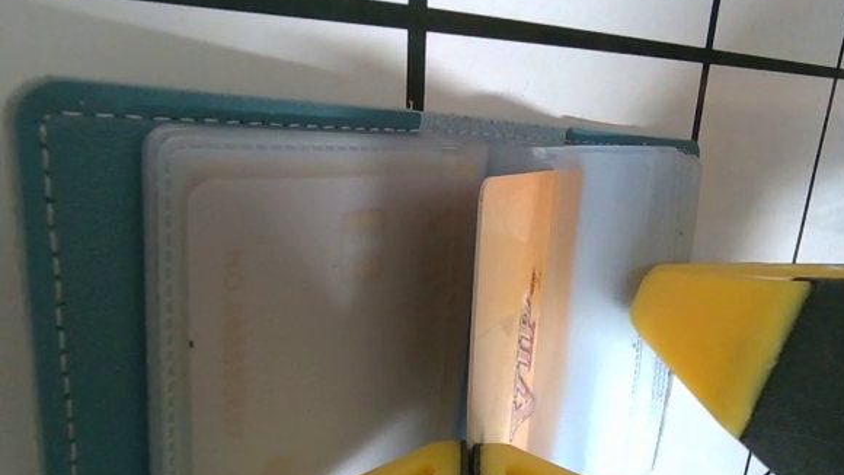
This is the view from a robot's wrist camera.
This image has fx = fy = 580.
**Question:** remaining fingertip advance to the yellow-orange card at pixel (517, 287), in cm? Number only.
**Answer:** 2

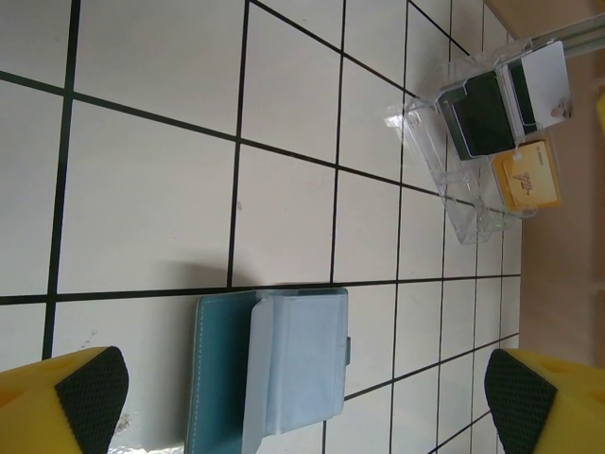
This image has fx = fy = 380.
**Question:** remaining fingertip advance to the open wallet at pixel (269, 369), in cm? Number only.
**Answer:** 12

